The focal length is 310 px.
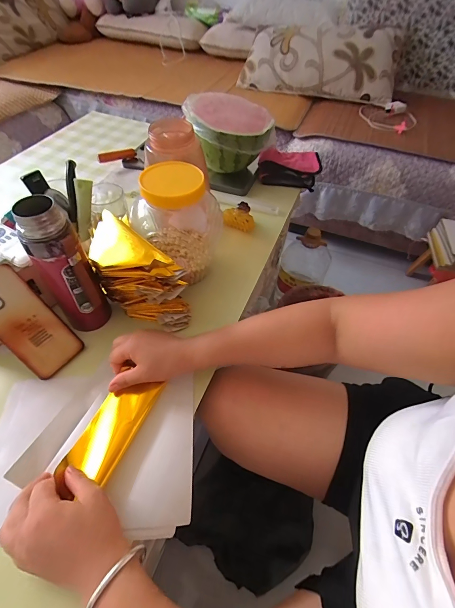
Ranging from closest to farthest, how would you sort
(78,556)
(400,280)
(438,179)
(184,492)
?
(78,556)
(184,492)
(438,179)
(400,280)

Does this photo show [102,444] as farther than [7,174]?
No

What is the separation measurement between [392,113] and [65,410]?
1520 millimetres

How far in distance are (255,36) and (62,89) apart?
918 mm

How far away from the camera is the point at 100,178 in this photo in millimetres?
804

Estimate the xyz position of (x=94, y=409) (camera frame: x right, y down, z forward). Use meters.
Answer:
(-0.183, 0.145, 0.426)

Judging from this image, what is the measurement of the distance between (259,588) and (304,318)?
0.595 metres

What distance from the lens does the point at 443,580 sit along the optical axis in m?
0.228

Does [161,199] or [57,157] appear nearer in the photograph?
[161,199]

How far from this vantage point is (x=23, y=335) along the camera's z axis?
441mm

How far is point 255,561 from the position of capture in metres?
0.631

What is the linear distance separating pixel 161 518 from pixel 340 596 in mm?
235

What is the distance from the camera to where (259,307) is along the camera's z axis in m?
0.954

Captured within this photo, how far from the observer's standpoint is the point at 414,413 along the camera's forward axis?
33.8 cm

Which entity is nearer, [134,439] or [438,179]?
[134,439]

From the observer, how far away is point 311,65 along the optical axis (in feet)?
4.085

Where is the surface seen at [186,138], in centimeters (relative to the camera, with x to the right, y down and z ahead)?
(-7.1, -28.6, 53.5)

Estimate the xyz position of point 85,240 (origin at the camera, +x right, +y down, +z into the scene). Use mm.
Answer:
(-237, -106, 518)

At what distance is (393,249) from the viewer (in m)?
1.319

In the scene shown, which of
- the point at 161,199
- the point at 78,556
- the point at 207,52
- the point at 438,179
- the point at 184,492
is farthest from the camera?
the point at 207,52

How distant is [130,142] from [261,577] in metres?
1.132

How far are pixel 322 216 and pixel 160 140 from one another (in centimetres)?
87.3

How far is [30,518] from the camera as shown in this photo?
0.982 ft
